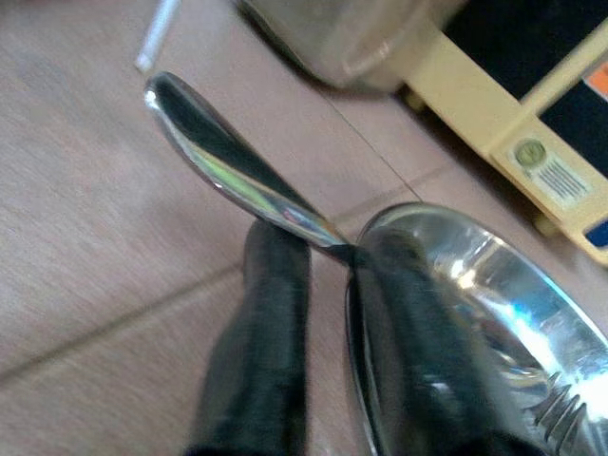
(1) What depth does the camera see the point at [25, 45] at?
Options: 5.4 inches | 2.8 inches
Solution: 5.4 inches
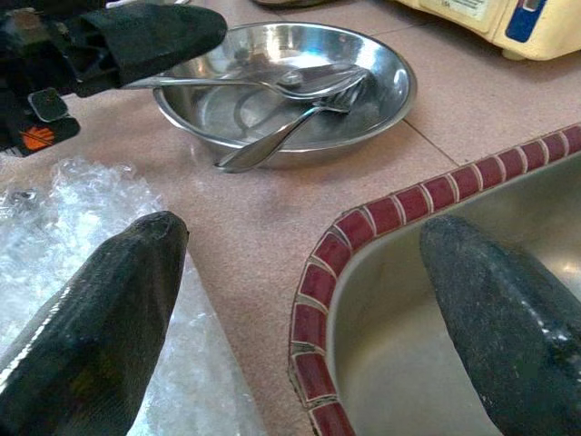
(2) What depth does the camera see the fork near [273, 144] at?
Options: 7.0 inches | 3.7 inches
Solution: 7.0 inches
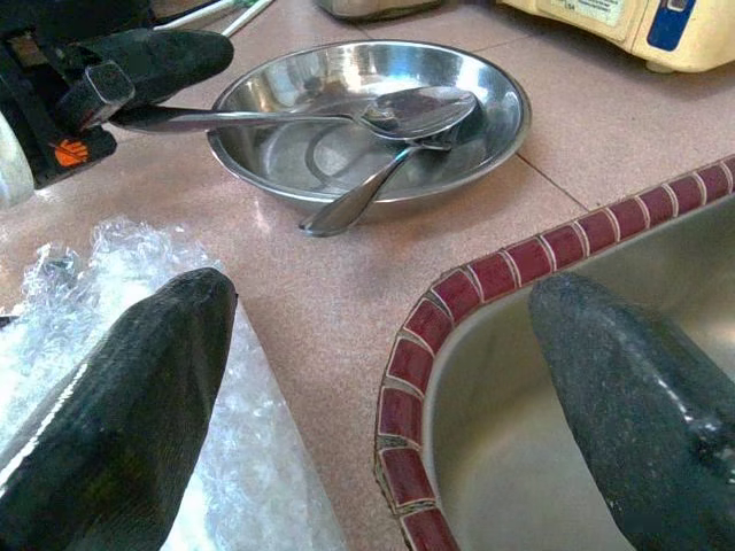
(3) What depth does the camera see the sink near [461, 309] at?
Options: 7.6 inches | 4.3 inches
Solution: 7.6 inches
